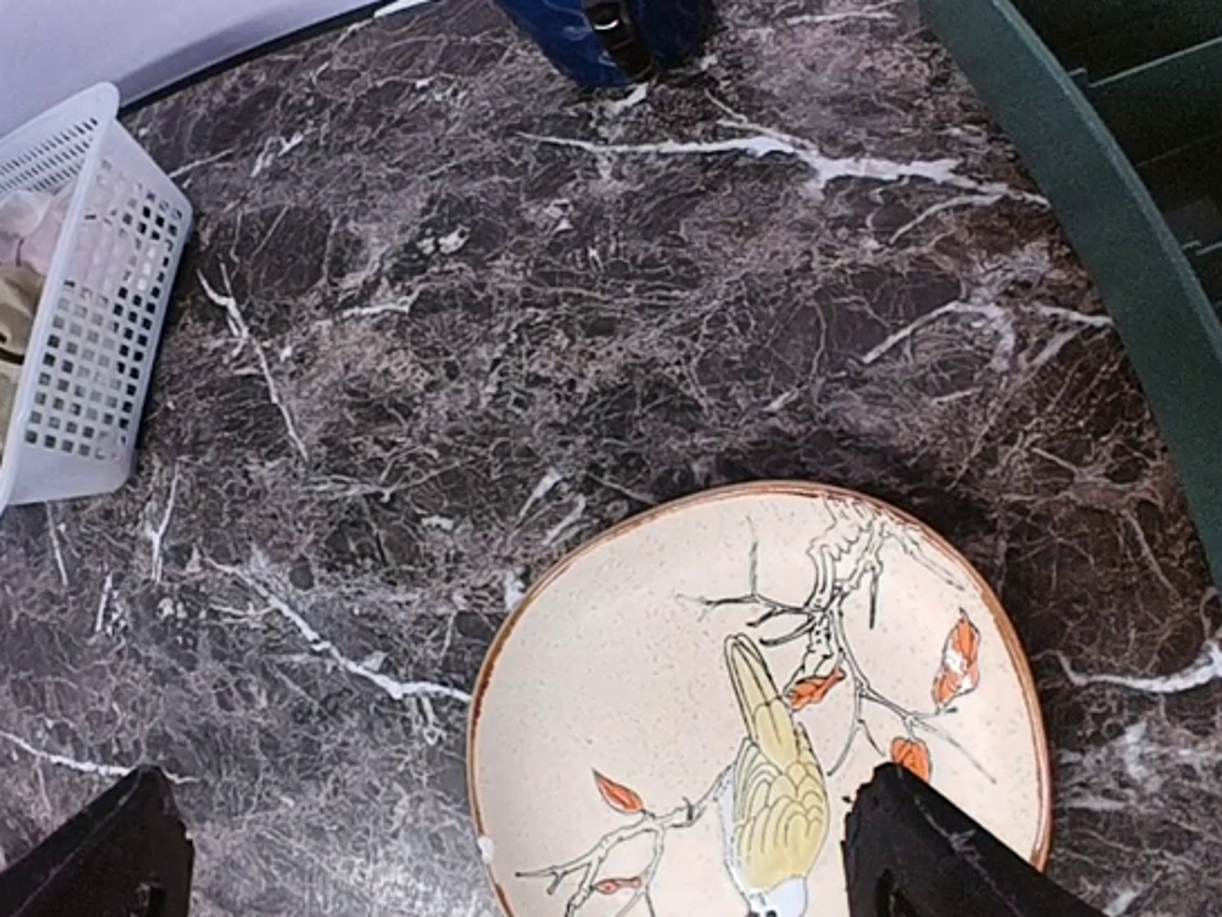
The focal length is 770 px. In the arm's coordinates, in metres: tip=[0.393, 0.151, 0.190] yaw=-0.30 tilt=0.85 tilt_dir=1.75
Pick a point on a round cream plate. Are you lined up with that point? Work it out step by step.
Round cream plate: pixel (696, 689)
Spot straight below the gripper: (749, 747)
Gap right in the image ≈ -0.018 m
Gap up in the image ≈ 0.021 m
Image right, in the arm's axes = (cos(yaw), sin(yaw)) = (cos(-0.30), sin(-0.30)) = (0.955, -0.296)
Image up, in the arm's axes = (-sin(yaw), cos(yaw)) = (0.296, 0.955)
Move = gap right · image right + gap up · image up = -0.018 · (0.955, -0.296) + 0.021 · (0.296, 0.955) = (-0.011, 0.025) m
New position = tip + move = (0.393, 0.151) + (-0.011, 0.025) = (0.382, 0.176) m
Length of the move = √((-0.011)² + 0.025²) = 0.027 m
Lined up (within 0.02 m)? 0.027 ≥ 0.02, so no
